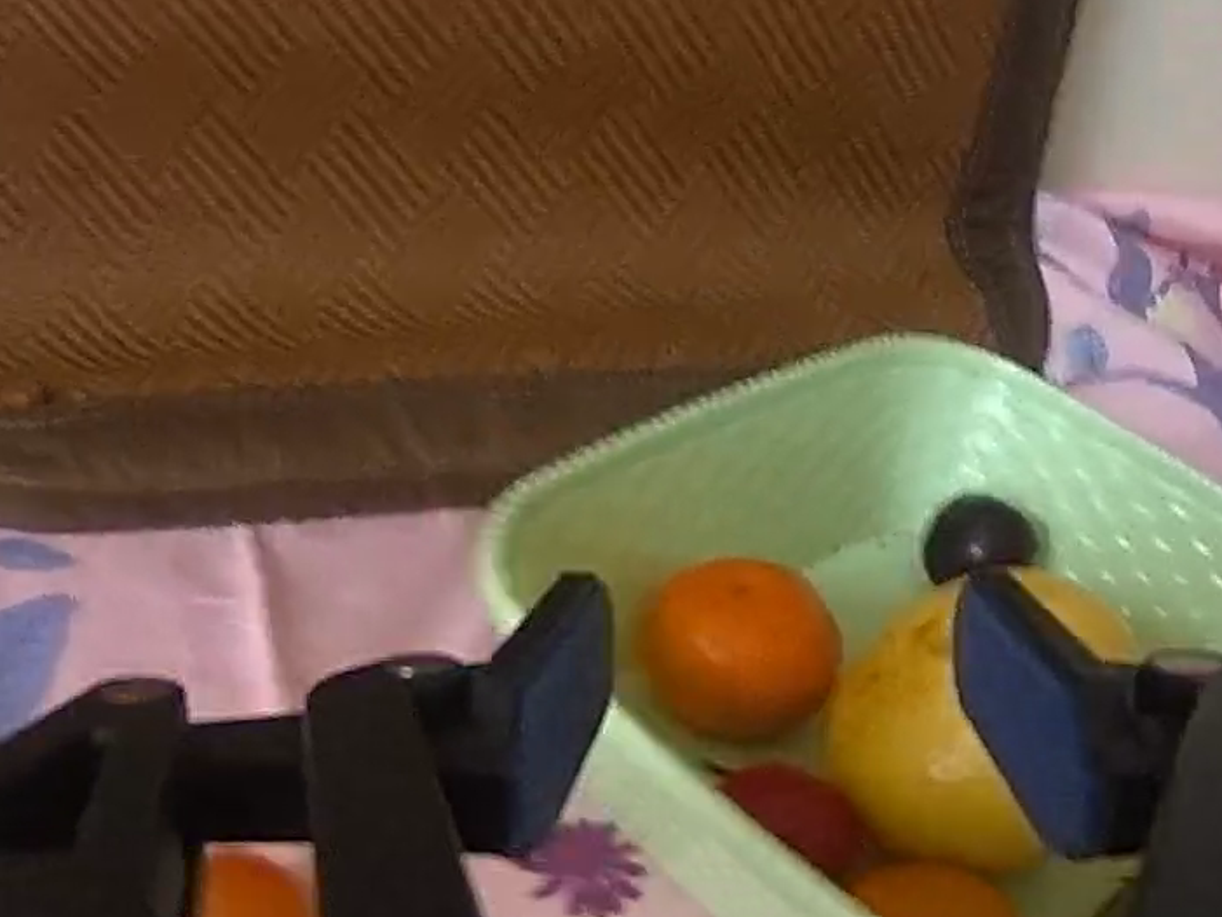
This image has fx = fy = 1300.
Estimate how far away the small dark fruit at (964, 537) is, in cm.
32.2
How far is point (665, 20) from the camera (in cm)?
35.9
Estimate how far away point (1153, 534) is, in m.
0.318
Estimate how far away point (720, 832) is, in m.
0.187
